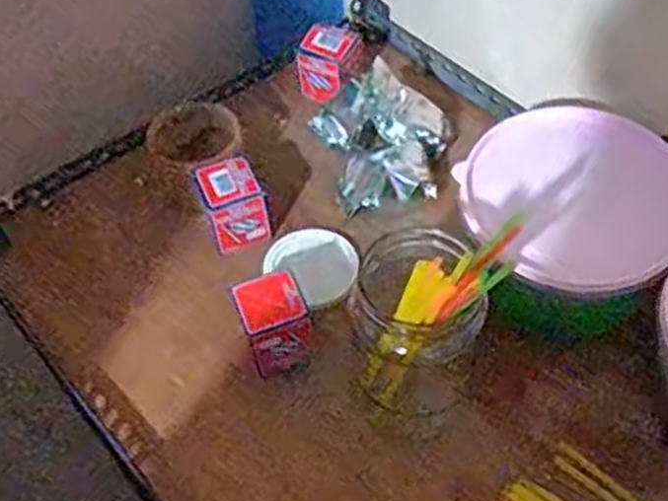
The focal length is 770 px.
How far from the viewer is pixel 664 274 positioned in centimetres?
58.0

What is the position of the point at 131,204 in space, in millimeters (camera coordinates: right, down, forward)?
(-193, -44, 775)

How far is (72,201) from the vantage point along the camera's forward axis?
0.783 m

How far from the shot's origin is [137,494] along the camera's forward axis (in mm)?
621

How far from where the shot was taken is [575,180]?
0.641 m

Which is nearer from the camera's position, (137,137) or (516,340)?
(516,340)

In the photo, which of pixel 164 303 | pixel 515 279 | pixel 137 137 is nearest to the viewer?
pixel 515 279

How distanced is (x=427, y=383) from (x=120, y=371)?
0.260m

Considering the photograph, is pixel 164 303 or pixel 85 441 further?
pixel 164 303

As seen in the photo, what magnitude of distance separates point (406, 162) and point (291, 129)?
0.154m

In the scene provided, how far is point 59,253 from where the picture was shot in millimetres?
745

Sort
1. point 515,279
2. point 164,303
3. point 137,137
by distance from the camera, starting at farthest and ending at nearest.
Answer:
point 137,137
point 164,303
point 515,279

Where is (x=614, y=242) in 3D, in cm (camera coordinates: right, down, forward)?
(22.5, -0.7, 60.2)

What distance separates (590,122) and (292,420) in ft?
1.199

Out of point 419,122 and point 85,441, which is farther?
point 419,122

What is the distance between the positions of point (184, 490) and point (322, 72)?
0.444m

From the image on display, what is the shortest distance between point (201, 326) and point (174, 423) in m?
0.093

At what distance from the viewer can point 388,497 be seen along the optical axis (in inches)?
23.40

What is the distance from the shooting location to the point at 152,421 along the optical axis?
64.2 cm

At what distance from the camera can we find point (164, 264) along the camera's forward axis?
2.437 feet

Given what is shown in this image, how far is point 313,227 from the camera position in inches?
29.35

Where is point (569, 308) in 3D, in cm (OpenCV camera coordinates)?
(18.7, 4.6, 59.7)

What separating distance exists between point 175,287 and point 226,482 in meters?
0.193
